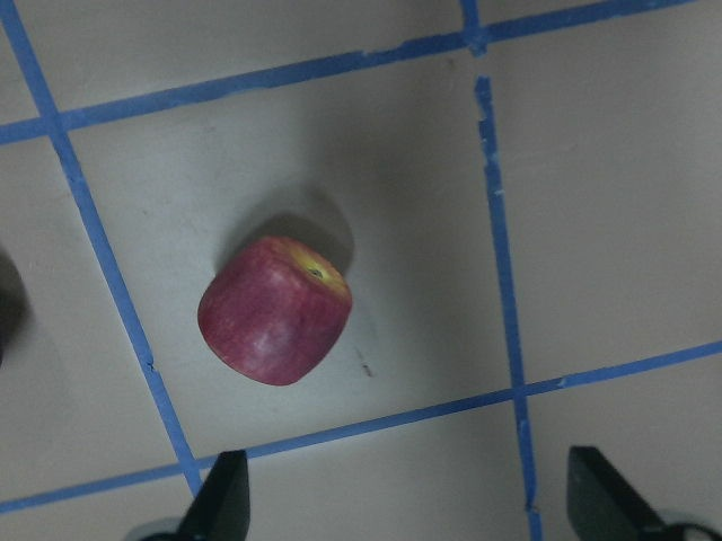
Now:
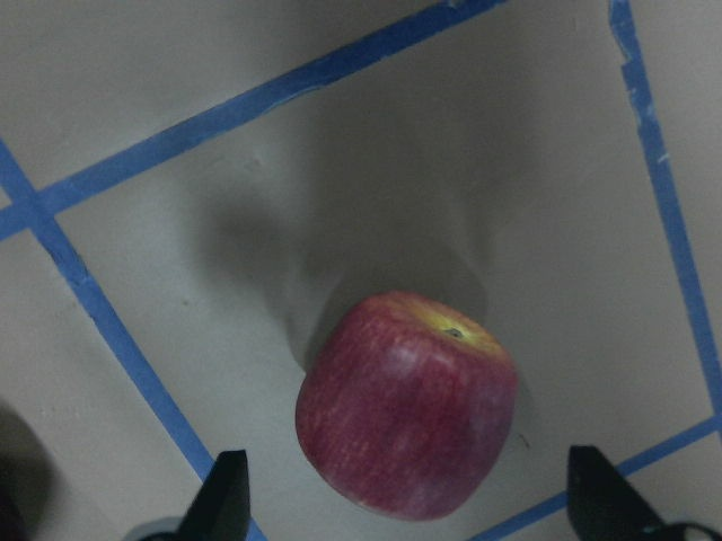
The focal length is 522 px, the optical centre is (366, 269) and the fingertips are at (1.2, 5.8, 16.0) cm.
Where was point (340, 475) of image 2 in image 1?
[214, 338]
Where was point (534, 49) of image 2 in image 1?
[418, 95]
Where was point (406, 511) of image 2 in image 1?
[251, 369]
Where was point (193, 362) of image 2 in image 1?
[142, 255]
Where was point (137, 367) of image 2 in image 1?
[102, 249]
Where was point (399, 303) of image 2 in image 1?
[283, 244]
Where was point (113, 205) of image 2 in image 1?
[108, 134]
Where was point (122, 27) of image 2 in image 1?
[138, 19]
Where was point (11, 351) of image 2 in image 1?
[18, 216]
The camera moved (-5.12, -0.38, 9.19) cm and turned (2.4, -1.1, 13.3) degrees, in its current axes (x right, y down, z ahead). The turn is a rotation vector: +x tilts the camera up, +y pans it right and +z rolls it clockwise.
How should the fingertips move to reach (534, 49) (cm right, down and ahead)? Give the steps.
Match in image 1: (418, 95)
Lens distortion: small
Corrected for the turn = (418, 95) rotated by (-2.4, 1.1, -13.3) degrees = (389, 110)
Parallax in x = 389 - 534 = -145 px
Pixels from centre = 389 - 366 = 23 px
Depth = (focal length · move right - pixels from centre · move ahead) / parallax = (522 · (-5.12) - 23 · 9.19) / (-145) = (-2672.64 - 211.37) / (-145) = -2884.01 / (-145) = 19.9 cm
Right of the camera = (x - centre x) · depth / focal length = (534 - 366) · 19.9 / 522 = 6.4 cm
Down from the camera = (y - centre y) · depth / focal length = (49 - 269) · 19.9 / 522 = -8.4 cm
From the fingertips = (right, down, depth) - fingertips = (6.4, -8.4, 19.9) - (1.2, 5.8, 16.0) = (5.2, -14.2, 3.9) cm
Is that point where the fingertips would close? no
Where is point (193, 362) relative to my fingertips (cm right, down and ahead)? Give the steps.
Match in image 1: (142, 255)
Lens distortion: small
Corrected for the turn = (142, 255) rotated by (-2.4, 1.1, -13.3) degrees = (159, 327)
Parallax in y = 327 - 362 = -35 px
Pixels from centre = 327 - 269 = 58 px
Depth = (focal length · move down - pixels from centre · move ahead) / parallax = (522 · (-0.38) - 58 · 9.19) / (-35) = (-198.36 - 533.02) / (-35) = -731.38 / (-35) = 20.9 cm
Right of the camera = (x - centre x) · depth / focal length = (193 - 366) · 20.9 / 522 = -6.9 cm
Down from the camera = (y - centre y) · depth / focal length = (362 - 269) · 20.9 / 522 = 3.7 cm
From the fingertips = (right, down, depth) - fingertips = (-6.9, 3.7, 20.9) - (1.2, 5.8, 16.0) = (-8.1, -2.1, 4.9) cm
Is that point where the fingertips would close? no
